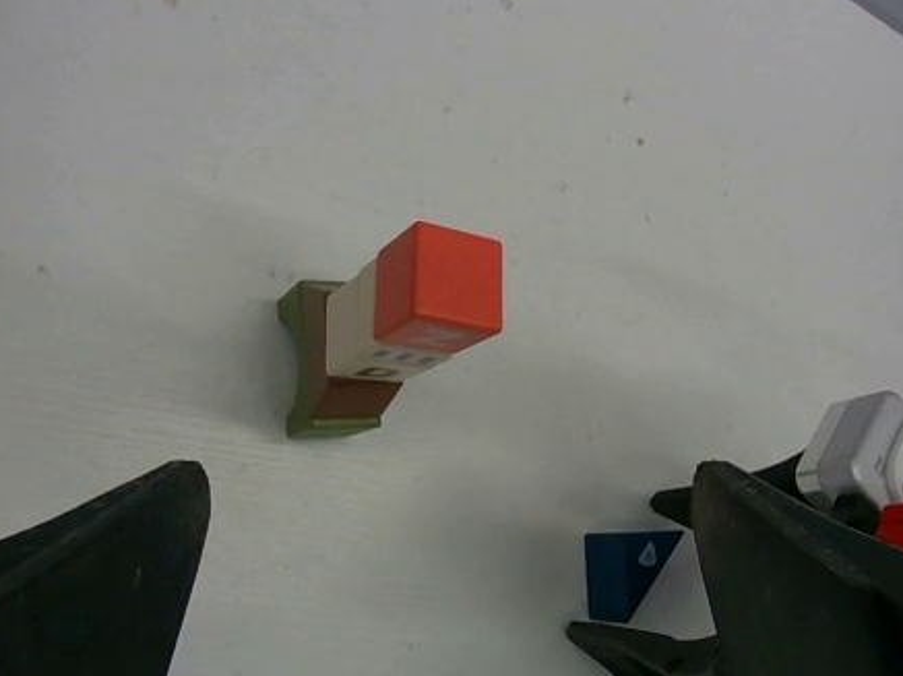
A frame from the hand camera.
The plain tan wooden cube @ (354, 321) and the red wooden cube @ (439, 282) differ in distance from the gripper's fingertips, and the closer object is the red wooden cube.
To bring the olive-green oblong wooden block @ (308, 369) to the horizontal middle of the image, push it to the right.
